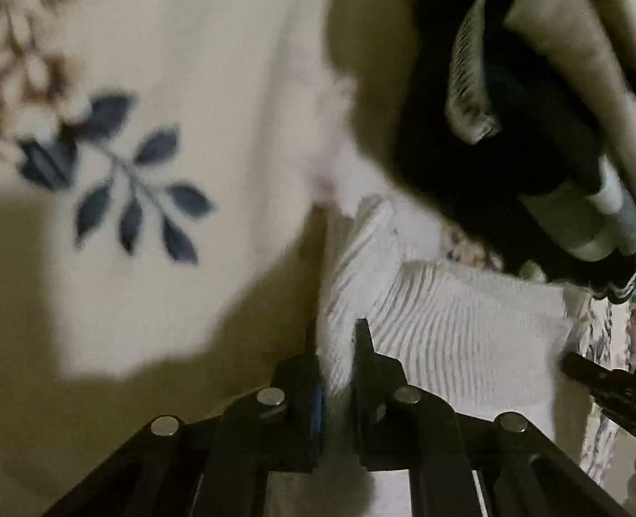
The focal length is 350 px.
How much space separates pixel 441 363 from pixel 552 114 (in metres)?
0.15

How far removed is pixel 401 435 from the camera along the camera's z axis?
7.6 cm

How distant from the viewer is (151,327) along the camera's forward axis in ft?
0.41

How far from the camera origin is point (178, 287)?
13.2 centimetres

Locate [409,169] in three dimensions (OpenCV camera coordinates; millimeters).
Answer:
(57, -55, 203)

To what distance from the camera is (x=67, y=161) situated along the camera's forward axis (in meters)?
0.11

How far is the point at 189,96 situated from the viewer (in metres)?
0.14

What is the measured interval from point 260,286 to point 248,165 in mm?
56

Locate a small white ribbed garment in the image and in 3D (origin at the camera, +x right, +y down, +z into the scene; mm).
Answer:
[448,335], at (78, 47, 191)

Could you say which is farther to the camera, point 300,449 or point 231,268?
point 231,268

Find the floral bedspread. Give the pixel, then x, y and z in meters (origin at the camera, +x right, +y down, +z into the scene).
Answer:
(135, 27), at (-0.095, -0.115, 0.127)

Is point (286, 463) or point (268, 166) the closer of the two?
point (286, 463)

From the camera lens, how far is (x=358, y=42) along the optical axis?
20.4 cm

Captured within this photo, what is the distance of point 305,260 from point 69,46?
6.42 inches

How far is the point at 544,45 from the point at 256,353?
7.89 inches

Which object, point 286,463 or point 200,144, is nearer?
point 286,463

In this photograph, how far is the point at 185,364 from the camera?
0.424 feet

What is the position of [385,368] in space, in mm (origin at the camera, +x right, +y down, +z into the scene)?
(20, 33, 99)

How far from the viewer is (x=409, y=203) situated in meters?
0.20
